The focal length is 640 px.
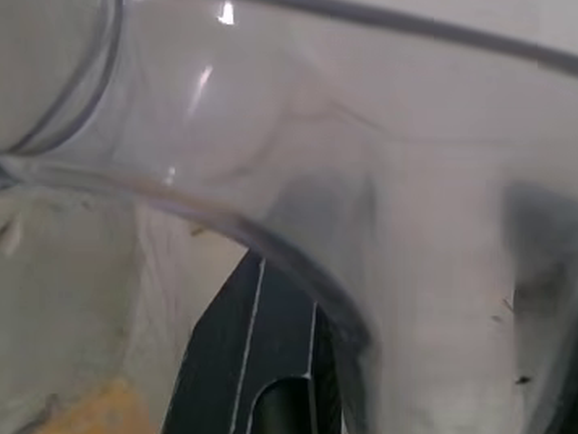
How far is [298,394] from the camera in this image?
62 millimetres

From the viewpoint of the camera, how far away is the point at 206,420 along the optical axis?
0.059 m

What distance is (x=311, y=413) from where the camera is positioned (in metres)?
0.064

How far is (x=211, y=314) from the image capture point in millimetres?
70

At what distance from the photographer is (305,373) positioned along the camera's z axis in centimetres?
6.2

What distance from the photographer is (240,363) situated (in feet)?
0.207

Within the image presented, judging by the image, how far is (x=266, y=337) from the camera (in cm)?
6.6
